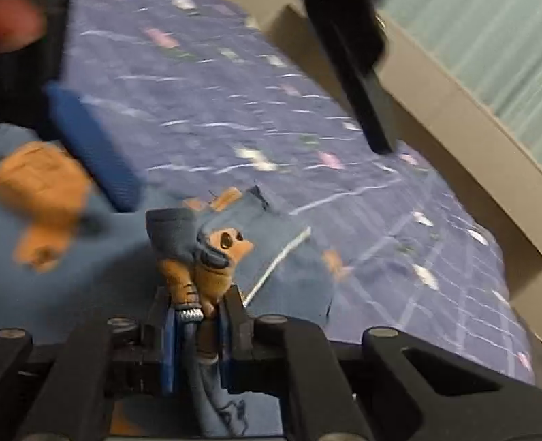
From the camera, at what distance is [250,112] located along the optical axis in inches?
24.42

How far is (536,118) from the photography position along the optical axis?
1923mm

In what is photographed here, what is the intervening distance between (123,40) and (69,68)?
15.4 centimetres

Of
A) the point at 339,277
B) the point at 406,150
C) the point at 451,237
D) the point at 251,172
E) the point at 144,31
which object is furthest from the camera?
the point at 406,150

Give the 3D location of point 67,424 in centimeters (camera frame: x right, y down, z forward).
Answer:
(-2.6, 2.8, 6.0)

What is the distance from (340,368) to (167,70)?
477 mm

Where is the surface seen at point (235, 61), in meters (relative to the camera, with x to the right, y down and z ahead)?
(-0.053, -0.257, 0.789)

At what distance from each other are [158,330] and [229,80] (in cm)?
59.9

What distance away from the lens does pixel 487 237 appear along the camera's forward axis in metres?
1.115

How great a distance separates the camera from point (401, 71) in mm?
1681

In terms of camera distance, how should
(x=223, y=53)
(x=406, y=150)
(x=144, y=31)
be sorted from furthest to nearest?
(x=406, y=150) → (x=223, y=53) → (x=144, y=31)

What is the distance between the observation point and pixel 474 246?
94.8cm

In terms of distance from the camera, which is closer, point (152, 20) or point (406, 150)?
point (152, 20)

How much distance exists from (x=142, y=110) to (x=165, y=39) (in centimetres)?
24.6

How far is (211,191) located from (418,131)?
1.537 metres

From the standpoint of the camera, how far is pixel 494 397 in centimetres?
7.0

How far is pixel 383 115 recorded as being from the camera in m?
0.133

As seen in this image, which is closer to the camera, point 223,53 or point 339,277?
point 339,277

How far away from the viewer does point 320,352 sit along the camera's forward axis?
0.087m

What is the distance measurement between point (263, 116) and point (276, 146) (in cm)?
8.2

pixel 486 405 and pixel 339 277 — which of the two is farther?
pixel 339 277

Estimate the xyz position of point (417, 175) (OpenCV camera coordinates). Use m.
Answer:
(0.323, -0.093, 1.074)

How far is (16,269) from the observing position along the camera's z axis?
16.2 cm
